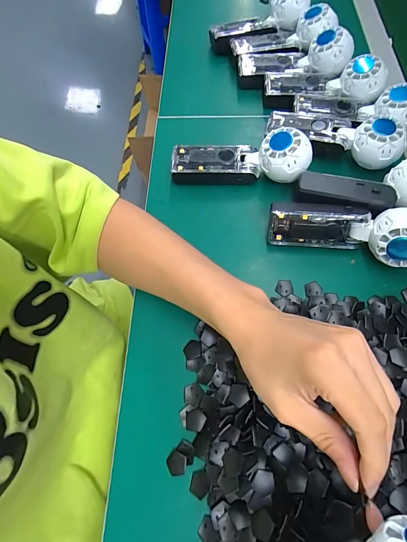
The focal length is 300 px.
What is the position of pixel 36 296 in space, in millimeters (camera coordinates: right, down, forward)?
(-155, 22, 315)

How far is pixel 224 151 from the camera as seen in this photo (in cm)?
36.5

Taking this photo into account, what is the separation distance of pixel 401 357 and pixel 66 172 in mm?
374

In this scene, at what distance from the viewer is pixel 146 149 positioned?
3.225ft

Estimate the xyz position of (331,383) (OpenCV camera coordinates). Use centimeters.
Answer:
(7.2, 6.2, 16.6)

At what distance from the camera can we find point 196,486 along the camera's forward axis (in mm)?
275

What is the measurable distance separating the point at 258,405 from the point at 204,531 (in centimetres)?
10.2

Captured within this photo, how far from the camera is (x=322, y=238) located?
0.319m

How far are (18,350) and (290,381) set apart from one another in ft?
0.875

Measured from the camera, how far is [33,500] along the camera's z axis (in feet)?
1.160

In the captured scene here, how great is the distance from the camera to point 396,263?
29.7 centimetres

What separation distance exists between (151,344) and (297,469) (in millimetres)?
187

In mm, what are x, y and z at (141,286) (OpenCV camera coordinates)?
(-59, 14, 317)

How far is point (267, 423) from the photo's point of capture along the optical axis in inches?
10.58

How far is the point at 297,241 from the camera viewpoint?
332mm

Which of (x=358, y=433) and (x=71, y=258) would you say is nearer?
(x=358, y=433)

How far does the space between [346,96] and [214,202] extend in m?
0.238

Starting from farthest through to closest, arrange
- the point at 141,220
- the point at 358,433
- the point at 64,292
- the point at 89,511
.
the point at 89,511
the point at 64,292
the point at 141,220
the point at 358,433

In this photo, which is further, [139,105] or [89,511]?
[139,105]

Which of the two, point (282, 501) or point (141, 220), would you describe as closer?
point (282, 501)

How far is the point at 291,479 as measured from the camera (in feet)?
0.830

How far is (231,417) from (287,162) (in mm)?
266

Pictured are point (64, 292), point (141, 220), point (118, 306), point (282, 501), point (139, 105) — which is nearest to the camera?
point (282, 501)
